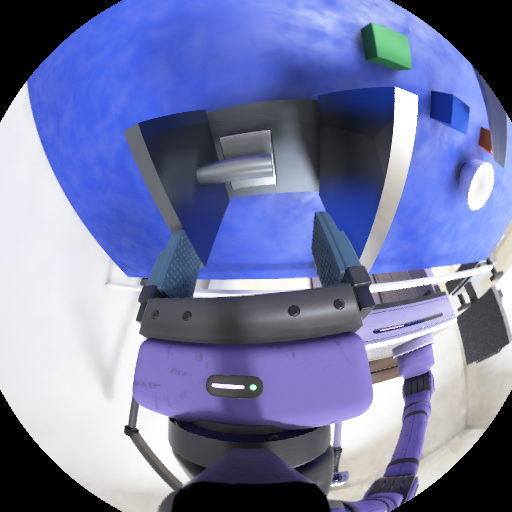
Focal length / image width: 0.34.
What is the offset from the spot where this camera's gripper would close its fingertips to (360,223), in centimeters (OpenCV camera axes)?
(7.1, -0.8, -3.4)

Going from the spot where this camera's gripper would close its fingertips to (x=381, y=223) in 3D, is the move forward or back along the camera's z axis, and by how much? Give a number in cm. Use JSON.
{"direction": "back", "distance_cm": 5.3}

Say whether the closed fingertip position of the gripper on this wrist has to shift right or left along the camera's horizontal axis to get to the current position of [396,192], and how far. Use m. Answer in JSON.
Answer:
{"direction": "right", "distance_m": 0.074}

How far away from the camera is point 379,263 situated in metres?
0.362

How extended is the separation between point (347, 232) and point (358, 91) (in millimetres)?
102

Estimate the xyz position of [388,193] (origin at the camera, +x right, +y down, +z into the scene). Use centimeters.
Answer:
(6.5, -3.1, 6.4)

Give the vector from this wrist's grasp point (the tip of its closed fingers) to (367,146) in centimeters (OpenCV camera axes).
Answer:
(6.5, -4.7, -6.3)

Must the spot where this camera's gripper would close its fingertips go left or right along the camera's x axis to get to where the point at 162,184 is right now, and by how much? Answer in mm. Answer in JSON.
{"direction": "left", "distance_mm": 56}

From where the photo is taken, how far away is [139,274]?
502 mm

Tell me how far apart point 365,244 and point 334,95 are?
11.8 cm

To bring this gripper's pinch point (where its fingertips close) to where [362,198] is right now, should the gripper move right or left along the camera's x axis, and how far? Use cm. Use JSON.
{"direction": "right", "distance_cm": 6.9}

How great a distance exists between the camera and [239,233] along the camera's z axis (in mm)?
335

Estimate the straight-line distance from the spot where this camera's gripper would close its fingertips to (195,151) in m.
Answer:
0.097

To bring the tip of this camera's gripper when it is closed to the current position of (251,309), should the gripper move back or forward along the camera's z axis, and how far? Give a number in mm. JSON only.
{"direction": "back", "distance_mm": 66}

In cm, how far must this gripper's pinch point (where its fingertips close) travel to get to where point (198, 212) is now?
5.5

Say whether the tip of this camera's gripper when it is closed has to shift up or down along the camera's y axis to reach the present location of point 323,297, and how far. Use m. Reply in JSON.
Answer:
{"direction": "down", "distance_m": 0.029}

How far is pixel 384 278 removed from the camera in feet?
3.183

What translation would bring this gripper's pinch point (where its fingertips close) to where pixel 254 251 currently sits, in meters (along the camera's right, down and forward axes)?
(0.001, 0.003, 0.239)

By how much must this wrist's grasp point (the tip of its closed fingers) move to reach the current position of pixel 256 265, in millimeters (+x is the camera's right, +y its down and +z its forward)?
(5, 35, 274)

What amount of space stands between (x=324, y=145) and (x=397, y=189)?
0.120 m
